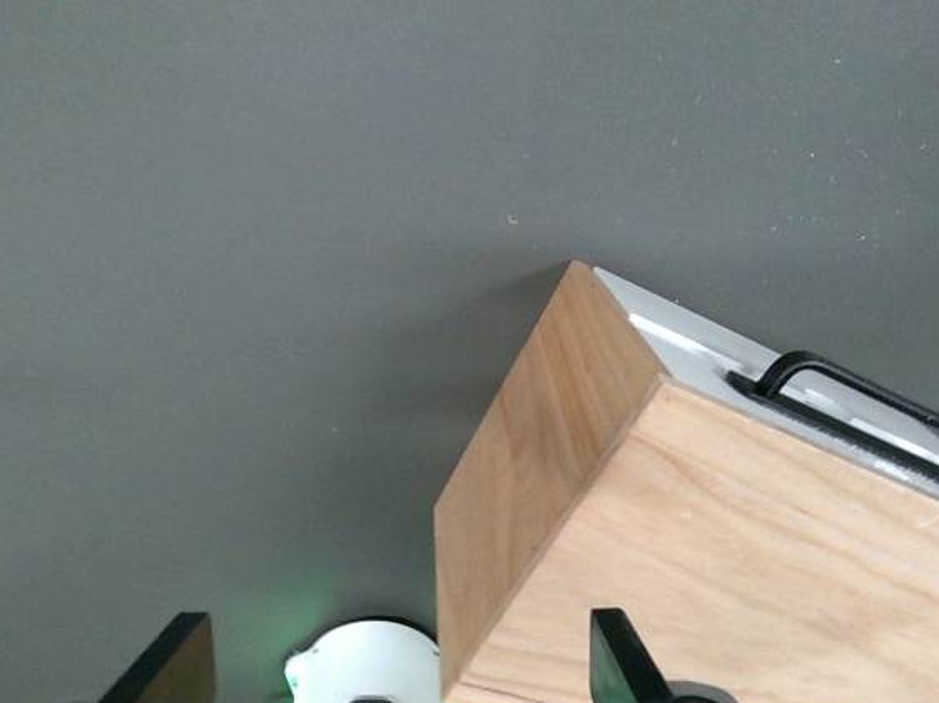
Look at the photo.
In the image from the wrist camera, what shift lines the gripper up on the black bar handle?
a: 20.2 centimeters to the left and 7.0 centimeters up
b: 20.2 centimeters to the right and 7.0 centimeters down
c: 20.2 centimeters to the left and 7.0 centimeters down
d: 20.2 centimeters to the right and 7.0 centimeters up
d

how far till the fingertips are even with the black bar handle
a: 19.9 centimeters
b: 11.2 centimeters
a

